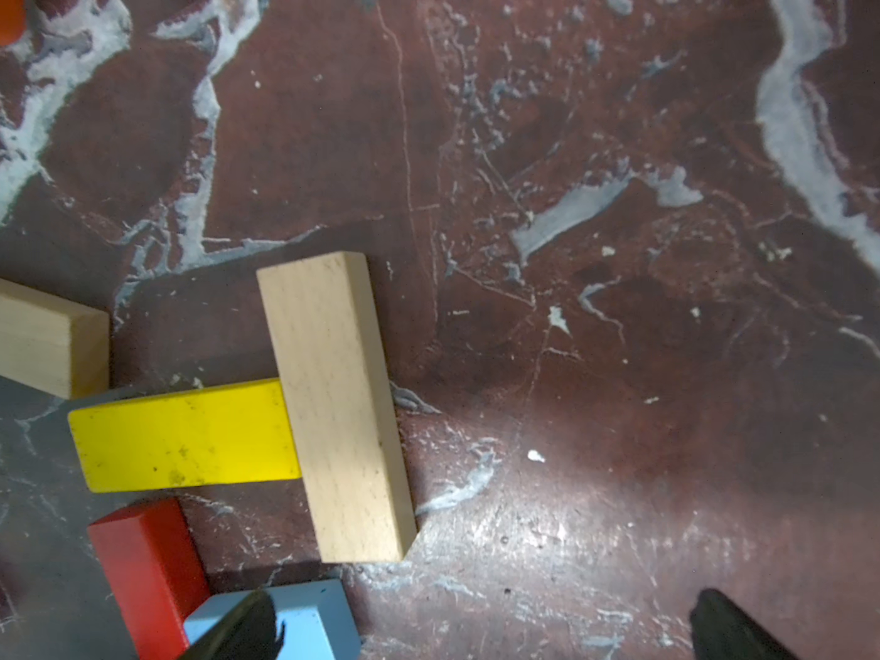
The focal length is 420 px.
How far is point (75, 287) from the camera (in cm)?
16.0
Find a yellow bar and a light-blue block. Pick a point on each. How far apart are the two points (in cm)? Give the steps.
Yellow bar: pixel (213, 435), depth ~ 14.1 cm
Light-blue block: pixel (322, 647), depth ~ 14.6 cm
Gap across the image ~ 7.7 cm
Depth gap = 14.6 - 14.1 = 0.5 cm
Distance = sqrt(gap across the image**2 + depth gap**2) = sqrt(7.7**2 + 0.5**2) = 7.7 cm
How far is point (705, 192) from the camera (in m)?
0.109
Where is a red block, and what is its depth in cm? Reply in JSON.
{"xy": [142, 542], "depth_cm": 15.5}
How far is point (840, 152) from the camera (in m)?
0.102
